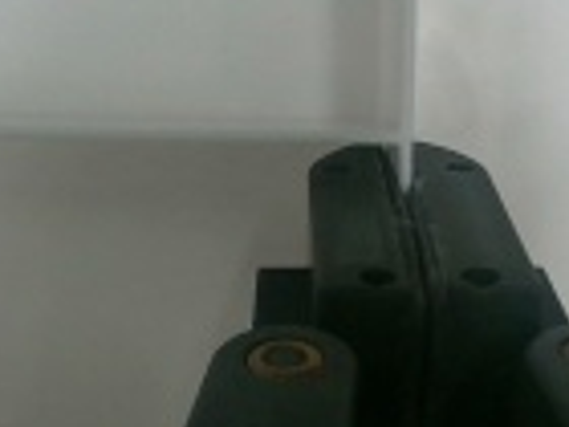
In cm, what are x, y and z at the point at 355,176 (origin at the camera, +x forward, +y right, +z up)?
(11.5, 0.9, 0.5)

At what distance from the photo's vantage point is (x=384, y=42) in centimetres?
15.8

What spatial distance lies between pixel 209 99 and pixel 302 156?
2.0 cm

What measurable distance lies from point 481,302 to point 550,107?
3.44 inches

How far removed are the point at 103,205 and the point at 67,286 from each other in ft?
0.055

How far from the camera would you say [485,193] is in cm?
10.9

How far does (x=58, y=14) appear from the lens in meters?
0.158

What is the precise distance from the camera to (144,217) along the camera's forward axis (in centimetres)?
16.3

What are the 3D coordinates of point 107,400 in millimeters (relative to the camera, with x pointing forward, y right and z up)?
(168, -33, -35)

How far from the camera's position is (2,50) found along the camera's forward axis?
15.9 cm

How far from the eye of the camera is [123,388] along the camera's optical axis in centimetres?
16.8

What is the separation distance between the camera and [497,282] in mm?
85

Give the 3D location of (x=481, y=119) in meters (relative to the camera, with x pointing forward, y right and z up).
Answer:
(0.160, 0.036, 0.017)

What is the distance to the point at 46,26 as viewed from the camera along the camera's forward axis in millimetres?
159

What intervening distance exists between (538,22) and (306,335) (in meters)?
0.101

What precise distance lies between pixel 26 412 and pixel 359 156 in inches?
3.38

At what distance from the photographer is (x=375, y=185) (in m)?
0.111
